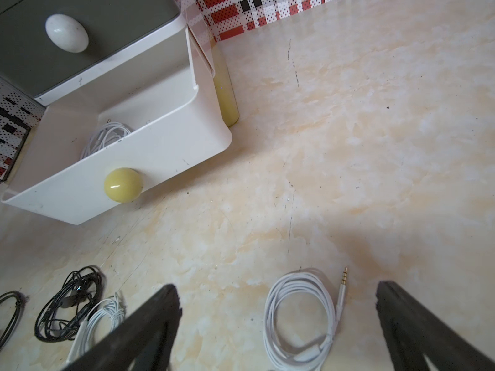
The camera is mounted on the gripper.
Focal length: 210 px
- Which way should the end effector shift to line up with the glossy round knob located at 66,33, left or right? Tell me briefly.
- Should be left.
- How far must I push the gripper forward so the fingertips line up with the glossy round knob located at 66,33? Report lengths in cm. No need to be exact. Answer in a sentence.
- It's 17 centimetres.
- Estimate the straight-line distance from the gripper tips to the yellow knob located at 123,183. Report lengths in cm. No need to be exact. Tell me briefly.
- 17 centimetres away.
